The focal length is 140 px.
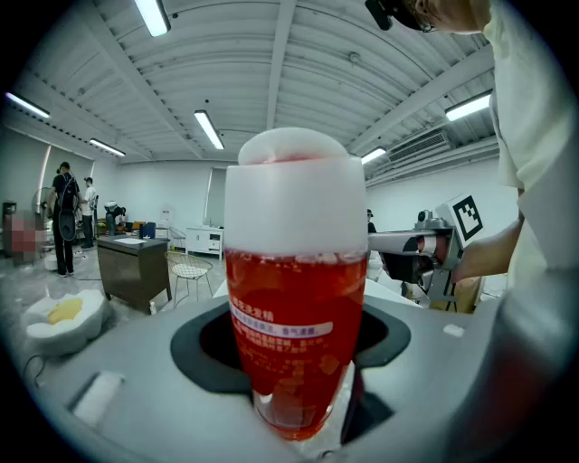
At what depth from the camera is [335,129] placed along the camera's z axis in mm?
2045

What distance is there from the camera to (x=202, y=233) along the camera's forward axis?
2990 mm

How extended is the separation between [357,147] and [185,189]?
4432mm

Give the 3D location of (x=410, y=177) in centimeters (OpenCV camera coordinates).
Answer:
(272.2, -122.7, 243.4)

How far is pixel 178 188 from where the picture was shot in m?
3.174

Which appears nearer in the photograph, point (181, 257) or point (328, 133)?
point (328, 133)

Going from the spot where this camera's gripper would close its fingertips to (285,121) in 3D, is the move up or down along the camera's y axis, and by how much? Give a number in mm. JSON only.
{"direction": "up", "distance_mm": 1939}

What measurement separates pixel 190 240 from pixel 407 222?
5237 millimetres

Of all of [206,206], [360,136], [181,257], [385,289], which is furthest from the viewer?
[206,206]

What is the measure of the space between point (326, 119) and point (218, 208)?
3.338m

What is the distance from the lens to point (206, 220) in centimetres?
345.4

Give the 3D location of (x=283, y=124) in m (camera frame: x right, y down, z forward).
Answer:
(-0.143, -1.888, 2.050)

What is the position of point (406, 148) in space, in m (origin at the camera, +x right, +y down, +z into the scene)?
(2.114, -1.517, 1.838)

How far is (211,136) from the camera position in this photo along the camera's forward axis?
190.9 centimetres

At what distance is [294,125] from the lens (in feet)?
6.758

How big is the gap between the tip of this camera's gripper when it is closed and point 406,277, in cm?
20.9

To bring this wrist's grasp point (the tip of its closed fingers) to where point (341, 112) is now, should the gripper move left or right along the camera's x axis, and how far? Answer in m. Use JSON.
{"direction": "right", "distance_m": 0.742}

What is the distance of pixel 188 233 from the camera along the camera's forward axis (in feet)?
9.525

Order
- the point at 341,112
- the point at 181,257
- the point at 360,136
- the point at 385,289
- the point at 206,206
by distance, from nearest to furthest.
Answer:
the point at 385,289
the point at 341,112
the point at 360,136
the point at 181,257
the point at 206,206

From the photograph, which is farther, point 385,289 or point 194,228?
point 194,228

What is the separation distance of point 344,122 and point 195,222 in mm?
4157

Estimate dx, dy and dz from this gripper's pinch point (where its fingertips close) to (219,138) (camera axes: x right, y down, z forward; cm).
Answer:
(-133.7, -175.1, 194.6)

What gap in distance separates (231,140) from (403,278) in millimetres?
3558

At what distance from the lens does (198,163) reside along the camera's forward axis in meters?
3.293

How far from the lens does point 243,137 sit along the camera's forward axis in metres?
2.476

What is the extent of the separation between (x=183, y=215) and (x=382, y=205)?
5634mm
